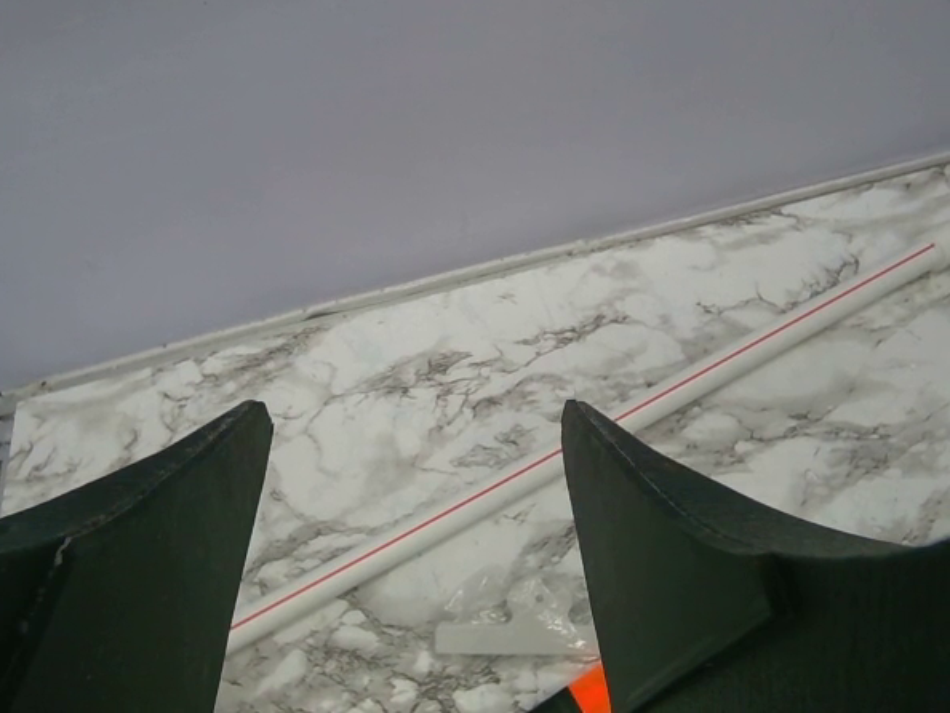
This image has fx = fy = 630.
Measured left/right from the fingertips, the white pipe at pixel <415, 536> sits 15 mm left.
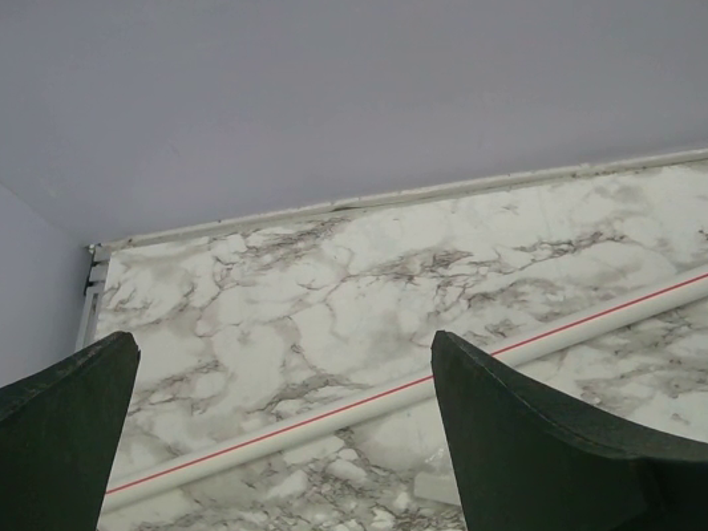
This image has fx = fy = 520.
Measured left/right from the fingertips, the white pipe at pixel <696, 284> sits 341 mm right.
